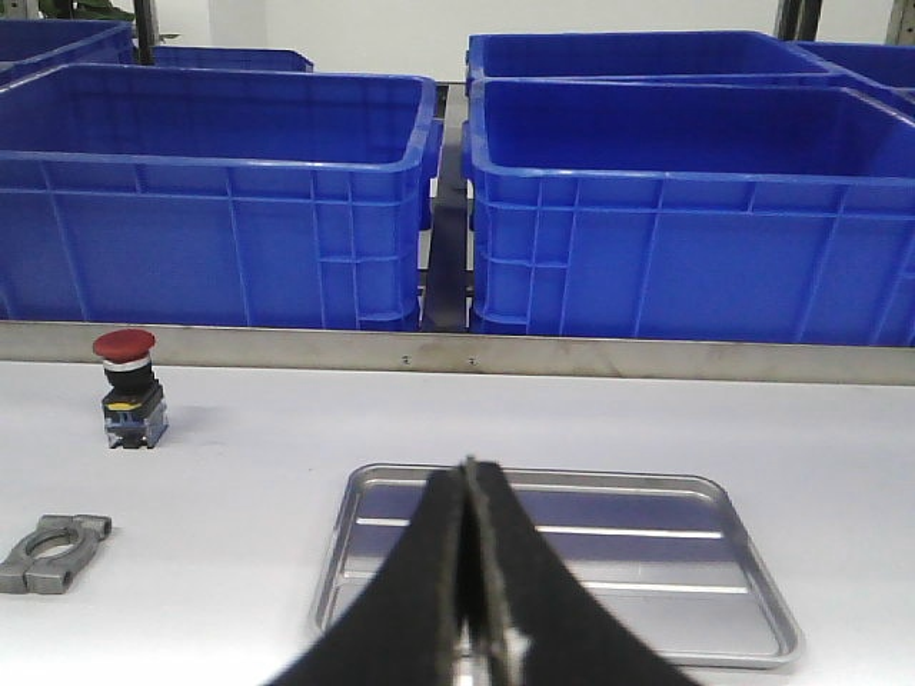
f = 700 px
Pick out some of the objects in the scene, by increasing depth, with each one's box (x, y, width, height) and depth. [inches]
1. gray metal bracket: [0, 514, 112, 81]; 14.1 in
2. gray metal tray: [313, 464, 488, 205]; 15.4 in
3. black cylinder with red cap: [93, 329, 74, 120]; 18.5 in
4. blue plastic bin: [469, 80, 446, 266]; 20.9 in
5. blue plastic bin: [0, 66, 437, 264]; 21.4 in
6. blue plastic bin: [468, 31, 367, 53]; 40.7 in
7. blue plastic bin: [0, 20, 133, 66]; 41.4 in

